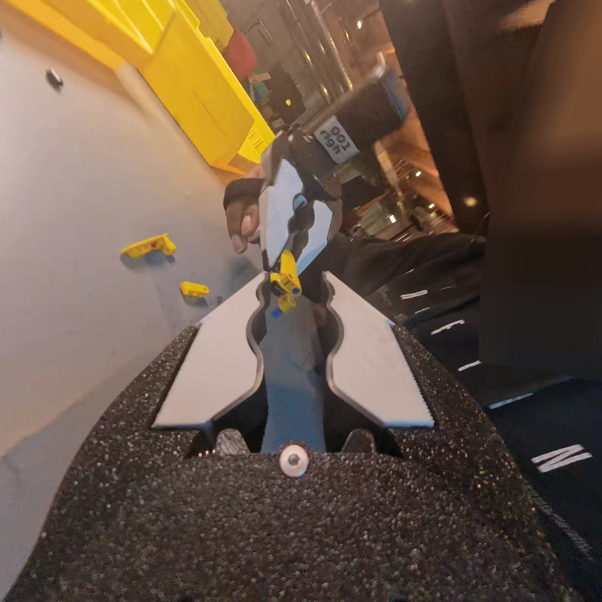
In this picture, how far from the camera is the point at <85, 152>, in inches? 7.7
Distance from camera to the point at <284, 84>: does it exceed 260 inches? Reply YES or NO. NO
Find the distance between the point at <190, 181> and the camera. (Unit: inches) 12.8
